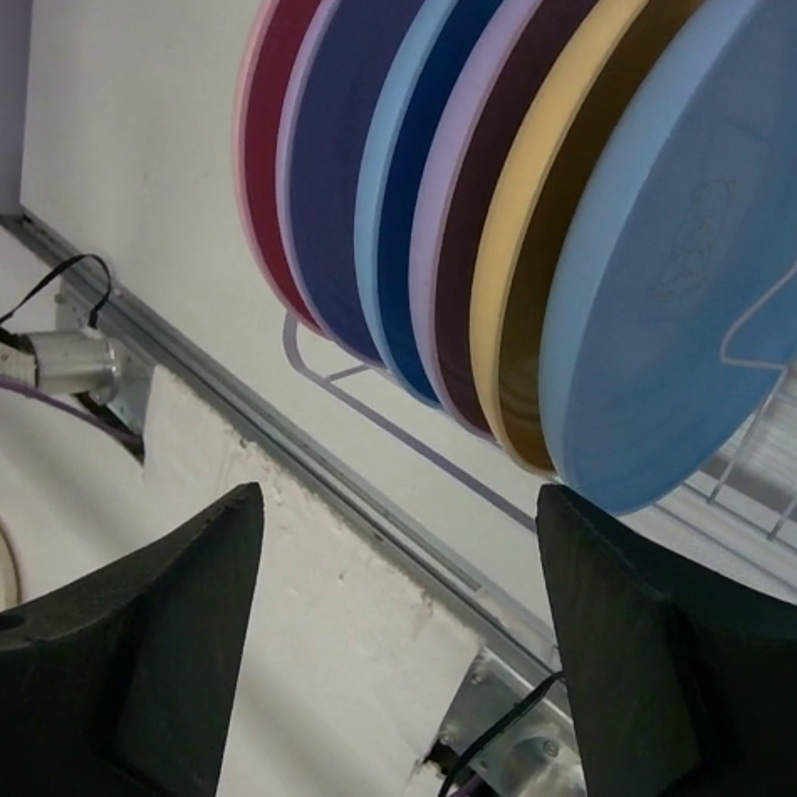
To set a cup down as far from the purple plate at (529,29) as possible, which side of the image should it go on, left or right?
left
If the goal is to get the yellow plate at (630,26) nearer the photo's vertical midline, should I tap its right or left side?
right
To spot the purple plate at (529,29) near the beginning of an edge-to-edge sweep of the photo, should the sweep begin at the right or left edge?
right
